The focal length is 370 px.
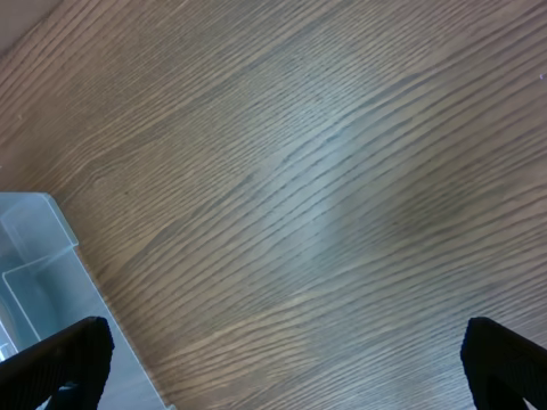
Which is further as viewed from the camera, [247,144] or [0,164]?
[0,164]

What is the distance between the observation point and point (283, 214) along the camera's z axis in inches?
13.70

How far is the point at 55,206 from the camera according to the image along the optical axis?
40.9 centimetres

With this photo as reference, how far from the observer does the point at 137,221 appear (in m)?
0.388

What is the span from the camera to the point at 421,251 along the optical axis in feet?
1.054

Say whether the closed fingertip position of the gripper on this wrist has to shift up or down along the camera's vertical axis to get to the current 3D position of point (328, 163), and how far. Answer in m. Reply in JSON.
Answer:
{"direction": "up", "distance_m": 0.072}

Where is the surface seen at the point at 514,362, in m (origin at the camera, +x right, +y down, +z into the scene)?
(0.049, 0.032, 0.073)

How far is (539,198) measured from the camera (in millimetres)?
293

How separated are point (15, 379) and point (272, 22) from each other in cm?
33.0

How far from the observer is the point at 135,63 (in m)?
0.366

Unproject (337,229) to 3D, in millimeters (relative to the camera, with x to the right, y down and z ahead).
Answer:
(59, 22, 337)

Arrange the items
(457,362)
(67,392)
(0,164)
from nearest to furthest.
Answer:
1. (67,392)
2. (457,362)
3. (0,164)

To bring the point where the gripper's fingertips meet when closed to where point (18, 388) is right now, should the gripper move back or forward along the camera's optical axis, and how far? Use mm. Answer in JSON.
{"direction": "back", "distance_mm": 29}

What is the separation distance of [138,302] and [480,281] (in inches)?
13.26

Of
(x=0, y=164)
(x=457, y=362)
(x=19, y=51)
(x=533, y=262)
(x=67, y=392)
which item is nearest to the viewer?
(x=67, y=392)

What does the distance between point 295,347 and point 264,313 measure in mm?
45

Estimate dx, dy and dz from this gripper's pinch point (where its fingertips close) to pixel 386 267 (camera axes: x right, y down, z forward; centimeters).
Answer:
(10.0, 2.1, 23.6)

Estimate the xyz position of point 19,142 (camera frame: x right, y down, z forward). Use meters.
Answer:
(-0.281, -0.069, 0.413)

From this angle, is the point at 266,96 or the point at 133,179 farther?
the point at 133,179

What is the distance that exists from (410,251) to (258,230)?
141 millimetres

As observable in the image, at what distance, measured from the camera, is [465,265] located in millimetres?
314

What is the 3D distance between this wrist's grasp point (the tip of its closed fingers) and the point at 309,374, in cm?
29.9

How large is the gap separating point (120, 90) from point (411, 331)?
365 mm

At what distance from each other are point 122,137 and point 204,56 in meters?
0.118

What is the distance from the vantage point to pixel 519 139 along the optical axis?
0.291 meters

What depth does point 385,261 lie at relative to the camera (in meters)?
0.330

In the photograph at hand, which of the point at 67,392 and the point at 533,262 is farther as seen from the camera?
the point at 533,262
